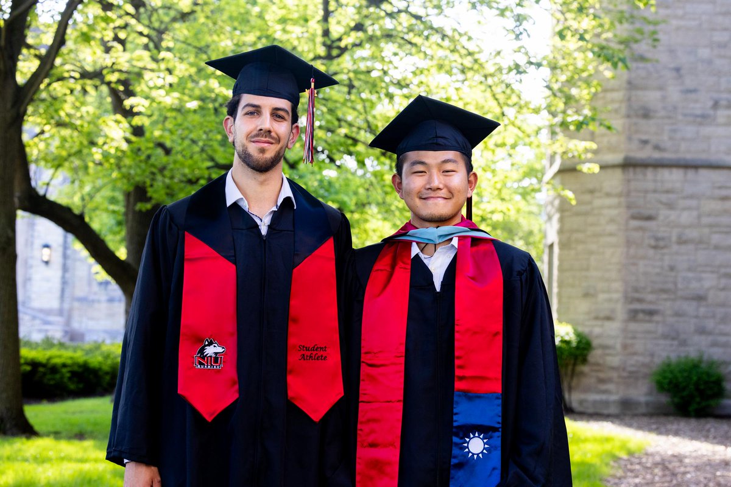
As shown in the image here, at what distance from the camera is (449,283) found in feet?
9.89

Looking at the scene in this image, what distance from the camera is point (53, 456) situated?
259 inches

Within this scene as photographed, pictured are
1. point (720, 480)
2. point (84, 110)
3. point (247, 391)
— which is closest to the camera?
point (247, 391)

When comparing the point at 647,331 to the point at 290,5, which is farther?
the point at 647,331

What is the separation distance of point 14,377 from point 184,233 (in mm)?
6014

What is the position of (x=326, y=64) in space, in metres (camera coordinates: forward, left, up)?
(8.91, 0.44, 2.02)

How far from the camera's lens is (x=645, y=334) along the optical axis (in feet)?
39.0

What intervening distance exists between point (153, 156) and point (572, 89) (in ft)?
19.8

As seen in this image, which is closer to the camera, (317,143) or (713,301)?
(317,143)

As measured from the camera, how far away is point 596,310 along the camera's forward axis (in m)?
12.1

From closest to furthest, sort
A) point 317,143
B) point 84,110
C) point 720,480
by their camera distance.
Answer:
1. point 720,480
2. point 317,143
3. point 84,110

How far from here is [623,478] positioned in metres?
6.70

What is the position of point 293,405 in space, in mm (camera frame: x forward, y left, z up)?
(2807, 255, -579)

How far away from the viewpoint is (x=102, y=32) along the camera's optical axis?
884 centimetres

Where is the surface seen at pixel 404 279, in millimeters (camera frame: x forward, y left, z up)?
(3031, -151, -140)

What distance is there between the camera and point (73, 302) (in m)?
31.1

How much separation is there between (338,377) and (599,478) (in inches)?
169

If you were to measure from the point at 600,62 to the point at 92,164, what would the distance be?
25.9 feet

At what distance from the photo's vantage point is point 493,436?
284 cm

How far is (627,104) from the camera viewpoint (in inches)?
479

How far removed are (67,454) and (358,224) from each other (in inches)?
228

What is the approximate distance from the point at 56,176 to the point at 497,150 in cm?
781

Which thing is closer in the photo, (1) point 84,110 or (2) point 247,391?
(2) point 247,391
